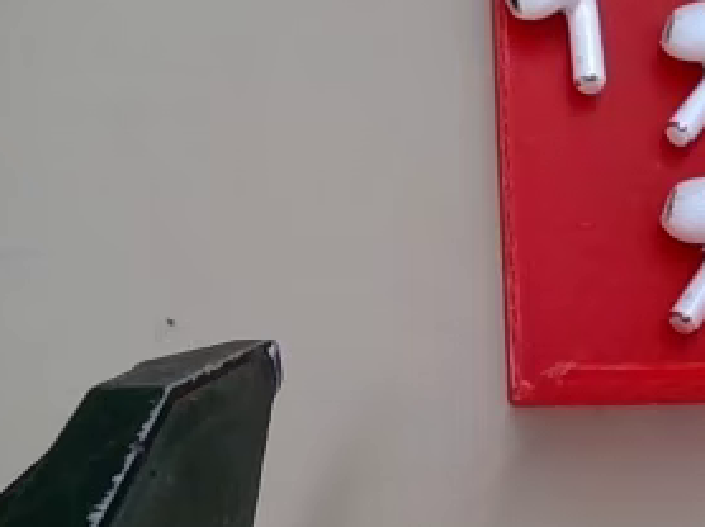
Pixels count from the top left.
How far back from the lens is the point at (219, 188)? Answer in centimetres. 19.1 cm
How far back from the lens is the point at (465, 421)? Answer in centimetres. 18.0 cm
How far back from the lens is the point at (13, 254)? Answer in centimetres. 18.5 cm
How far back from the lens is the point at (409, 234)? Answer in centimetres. 19.0 cm
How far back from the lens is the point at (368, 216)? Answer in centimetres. 19.1 cm
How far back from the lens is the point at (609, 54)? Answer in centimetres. 20.3 cm
